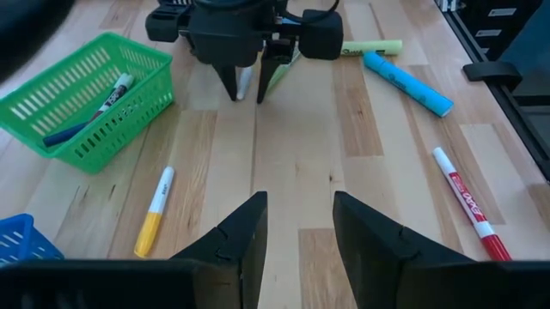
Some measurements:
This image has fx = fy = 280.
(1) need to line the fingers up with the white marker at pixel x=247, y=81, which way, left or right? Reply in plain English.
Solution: With respect to the fingers, the white marker at pixel x=247, y=81 is located on the left.
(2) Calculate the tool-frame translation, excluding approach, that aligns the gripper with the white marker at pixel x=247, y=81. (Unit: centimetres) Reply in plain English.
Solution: In the tool frame, pointing the fingers straight at the white marker at pixel x=247, y=81 calls for a shift of 4.9 centimetres left and 2.5 centimetres up.
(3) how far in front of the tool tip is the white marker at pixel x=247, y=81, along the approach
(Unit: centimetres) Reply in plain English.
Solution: In the gripper's forward direction, the gap from the tips to the white marker at pixel x=247, y=81 measures 26.5 centimetres.
